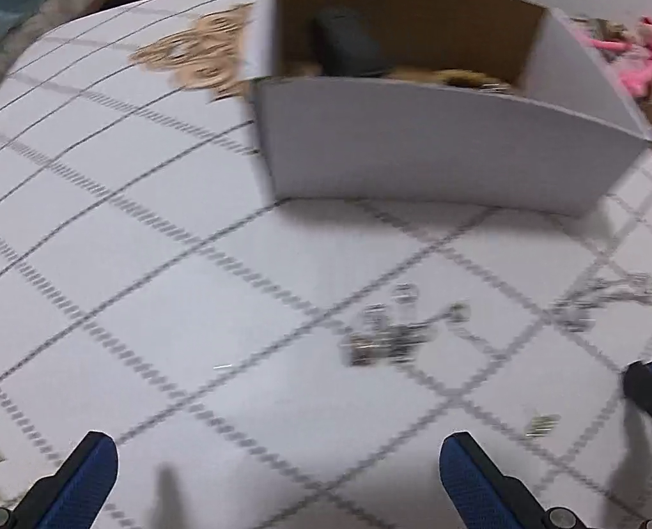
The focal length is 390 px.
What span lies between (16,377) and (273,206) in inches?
5.82

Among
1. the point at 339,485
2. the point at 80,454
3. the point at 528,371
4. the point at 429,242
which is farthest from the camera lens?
the point at 429,242

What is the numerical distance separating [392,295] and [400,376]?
0.112 ft

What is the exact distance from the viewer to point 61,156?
19.3 centimetres

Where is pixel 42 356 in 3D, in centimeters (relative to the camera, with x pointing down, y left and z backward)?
(3.8, 12.7, -14.0)

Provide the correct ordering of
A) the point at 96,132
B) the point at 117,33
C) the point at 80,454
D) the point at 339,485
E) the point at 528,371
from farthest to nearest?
the point at 117,33 > the point at 96,132 > the point at 528,371 > the point at 339,485 > the point at 80,454

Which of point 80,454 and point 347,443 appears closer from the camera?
point 80,454

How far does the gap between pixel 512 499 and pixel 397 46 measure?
0.798 ft

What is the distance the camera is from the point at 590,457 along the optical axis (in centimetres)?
13.5

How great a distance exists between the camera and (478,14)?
195 millimetres

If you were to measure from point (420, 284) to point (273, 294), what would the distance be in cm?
6.2

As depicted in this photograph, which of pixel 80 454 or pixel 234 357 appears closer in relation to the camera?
pixel 80 454

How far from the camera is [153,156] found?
0.629ft

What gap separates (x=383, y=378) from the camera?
0.147 metres

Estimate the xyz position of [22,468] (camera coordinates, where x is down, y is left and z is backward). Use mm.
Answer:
(86, 132, -116)

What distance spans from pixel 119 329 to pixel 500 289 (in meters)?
0.170

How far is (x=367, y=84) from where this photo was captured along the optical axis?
0.394 feet

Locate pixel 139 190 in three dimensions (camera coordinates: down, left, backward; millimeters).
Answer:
(-40, 93, -181)

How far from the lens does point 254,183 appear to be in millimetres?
185

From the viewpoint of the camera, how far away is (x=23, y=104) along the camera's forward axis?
0.221 m

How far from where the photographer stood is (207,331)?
0.495 feet

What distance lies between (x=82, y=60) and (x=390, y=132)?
0.266 metres
